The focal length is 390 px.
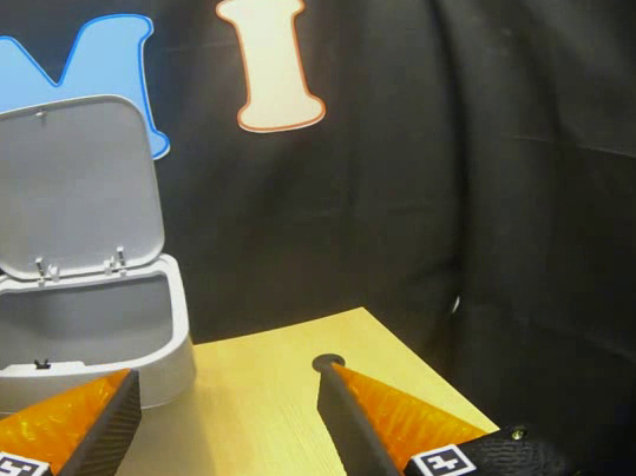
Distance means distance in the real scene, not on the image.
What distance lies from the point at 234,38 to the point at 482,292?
0.757m

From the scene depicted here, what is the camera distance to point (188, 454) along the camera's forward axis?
0.887 ft

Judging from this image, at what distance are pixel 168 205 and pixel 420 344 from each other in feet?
2.382

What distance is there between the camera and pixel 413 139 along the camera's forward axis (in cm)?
73.8

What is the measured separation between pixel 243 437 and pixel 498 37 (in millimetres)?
879

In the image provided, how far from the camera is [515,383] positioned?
73.8 cm

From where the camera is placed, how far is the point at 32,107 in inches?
9.69

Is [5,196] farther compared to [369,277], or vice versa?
[369,277]

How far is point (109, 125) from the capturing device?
292mm

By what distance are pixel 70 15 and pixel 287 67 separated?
401 mm

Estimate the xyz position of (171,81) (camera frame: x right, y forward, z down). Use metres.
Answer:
(-0.229, 0.533, -0.292)

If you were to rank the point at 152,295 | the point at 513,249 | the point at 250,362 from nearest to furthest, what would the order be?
the point at 152,295
the point at 250,362
the point at 513,249

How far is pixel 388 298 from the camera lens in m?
0.837

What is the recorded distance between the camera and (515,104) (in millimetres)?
619

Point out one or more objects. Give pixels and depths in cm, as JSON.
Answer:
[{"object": "wooden counter", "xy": [248, 467], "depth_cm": 37.4}]

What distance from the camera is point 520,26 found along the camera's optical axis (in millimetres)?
546

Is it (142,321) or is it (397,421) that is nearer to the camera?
(397,421)

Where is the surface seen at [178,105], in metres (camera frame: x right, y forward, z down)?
(-0.221, 0.552, -0.248)
